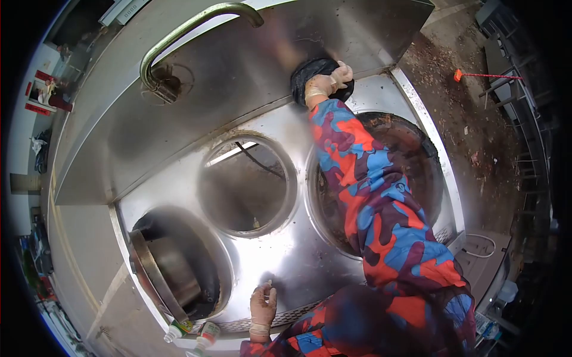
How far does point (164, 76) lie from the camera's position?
0.709 feet

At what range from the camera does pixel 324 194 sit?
0.419 metres

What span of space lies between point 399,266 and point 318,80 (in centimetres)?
38.7

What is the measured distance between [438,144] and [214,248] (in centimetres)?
78.9

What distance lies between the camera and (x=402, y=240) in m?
0.167

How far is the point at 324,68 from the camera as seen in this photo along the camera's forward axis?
13.80 inches

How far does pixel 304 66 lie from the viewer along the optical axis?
35.7cm

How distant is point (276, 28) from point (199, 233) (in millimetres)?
639

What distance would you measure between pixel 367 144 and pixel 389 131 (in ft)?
0.742

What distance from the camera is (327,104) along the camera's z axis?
1.131 feet

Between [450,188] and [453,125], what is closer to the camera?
[450,188]

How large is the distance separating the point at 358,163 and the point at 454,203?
0.495 m

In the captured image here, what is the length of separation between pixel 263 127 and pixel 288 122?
2.99 inches

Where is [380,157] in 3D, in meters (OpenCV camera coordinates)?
(0.153, -0.033, 0.266)

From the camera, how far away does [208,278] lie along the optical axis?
42.9cm

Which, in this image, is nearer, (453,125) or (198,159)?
(198,159)

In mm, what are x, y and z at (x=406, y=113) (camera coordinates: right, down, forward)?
(410, -217, 490)

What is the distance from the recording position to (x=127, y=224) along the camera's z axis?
0.563 metres

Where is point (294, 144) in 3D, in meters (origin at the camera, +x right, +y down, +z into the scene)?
(0.027, -0.095, 0.528)

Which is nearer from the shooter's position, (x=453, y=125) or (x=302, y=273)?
(x=302, y=273)

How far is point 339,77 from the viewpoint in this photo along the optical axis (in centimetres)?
37.6
